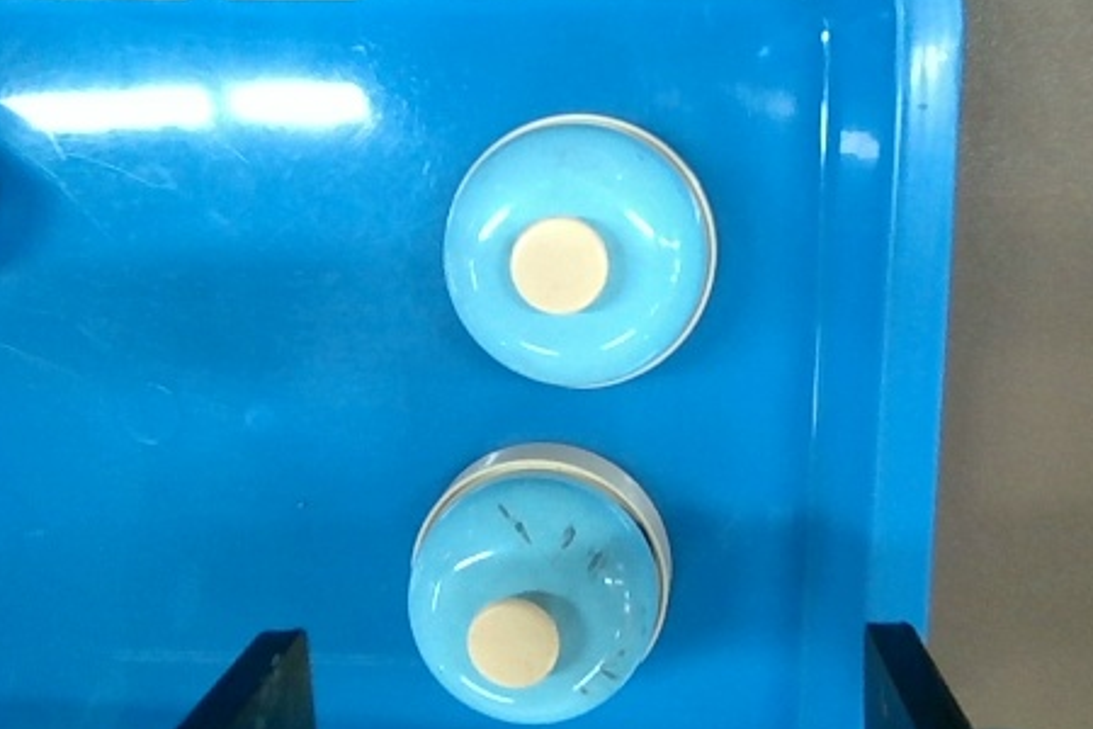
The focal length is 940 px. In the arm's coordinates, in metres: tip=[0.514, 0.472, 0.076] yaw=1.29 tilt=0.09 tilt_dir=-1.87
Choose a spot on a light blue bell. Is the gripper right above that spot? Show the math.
Light blue bell: at (535, 584)
Where the gripper would land: (619, 544)
Gap right in the picture ≈ -0.017 m
Gap up in the picture ≈ -0.006 m
Picture right, in the arm's axes = (cos(yaw), sin(yaw)) = (cos(1.29), sin(1.29)) = (0.277, 0.961)
Picture up, in the arm's axes = (-sin(yaw), cos(yaw)) = (-0.961, 0.277)
Move = gap right · picture right + gap up · picture up = -0.017 · (0.277, 0.961) + (-0.006) · (-0.961, 0.277) = (0.001, -0.018) m
Goal = tip + move = (0.514, 0.472) + (0.001, -0.018) = (0.515, 0.454) m
Distance to move = √(0.001² + (-0.018)²) = 0.018 m
Lined up (within 0.02 m)? 0.018 < 0.02, so yes
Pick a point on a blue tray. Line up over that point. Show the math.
Blue tray: at (899, 200)
Where the gripper would land: (619, 544)
Gap right in the picture ≈ 0.060 m
Gap up in the picture ≈ 0.076 m
Picture right, in the arm's axes = (cos(yaw), sin(yaw)) = (cos(1.29), sin(1.29)) = (0.277, 0.961)
Picture up, in the arm's axes = (-sin(yaw), cos(yaw)) = (-0.961, 0.277)
Move = gap right · picture right + gap up · picture up = 0.060 · (0.277, 0.961) + 0.076 · (-0.961, 0.277) = (-0.056, 0.079) m
Goal = tip + move = (0.514, 0.472) + (-0.056, 0.079) = (0.458, 0.551) m
Distance to move = √((-0.056)² + 0.079²) = 0.097 m
Lined up before moving (within 0.02 m)? 0.097 ≥ 0.02, so no
